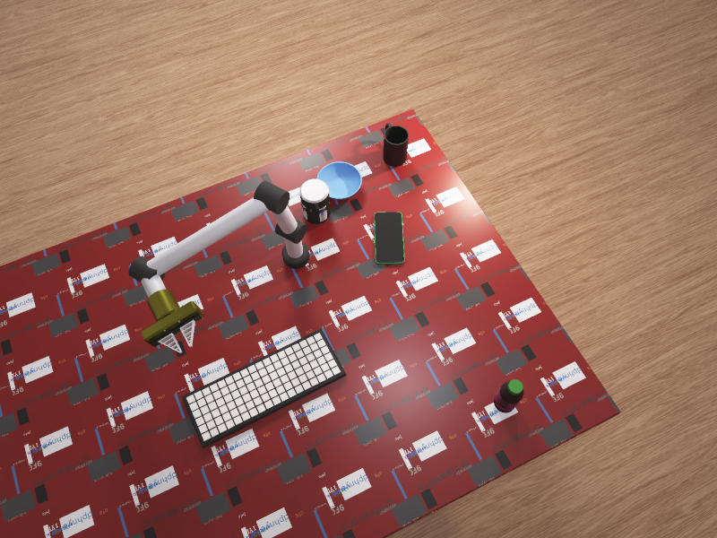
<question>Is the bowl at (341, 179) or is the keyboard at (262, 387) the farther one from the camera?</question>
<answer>The bowl lies farther out.</answer>
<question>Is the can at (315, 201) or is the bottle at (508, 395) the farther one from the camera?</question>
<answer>The can lies farther out.</answer>
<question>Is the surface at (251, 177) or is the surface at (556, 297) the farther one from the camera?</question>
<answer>The surface at (556, 297) lies farther out.</answer>
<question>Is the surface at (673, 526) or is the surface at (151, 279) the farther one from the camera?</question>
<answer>The surface at (673, 526) lies farther out.</answer>
